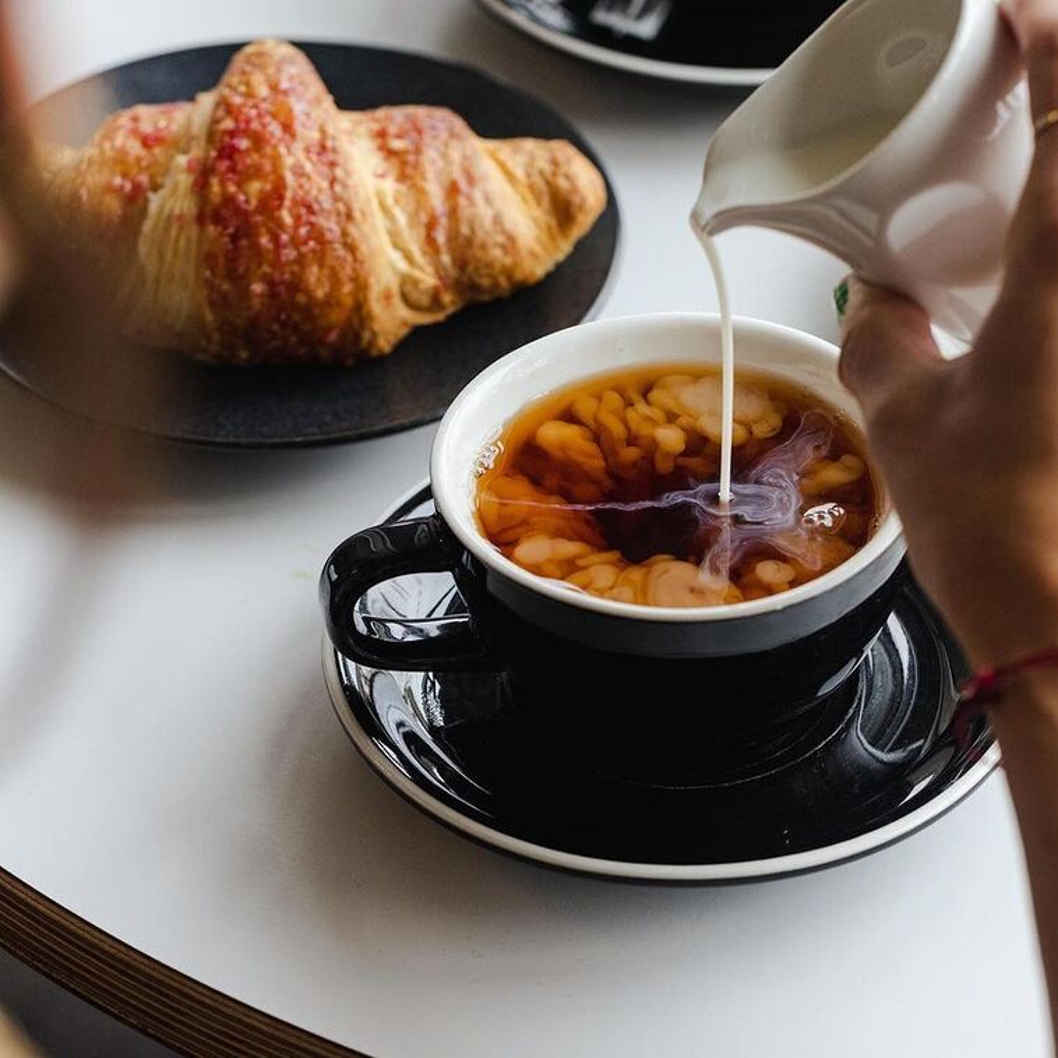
the black coffee cup at [602, 641]/the croissant at [311, 217] farther from lens: the croissant
the black saucer at [683, 821] range from camera: 0.51 m
pixel [282, 785] observed depth: 0.55 m
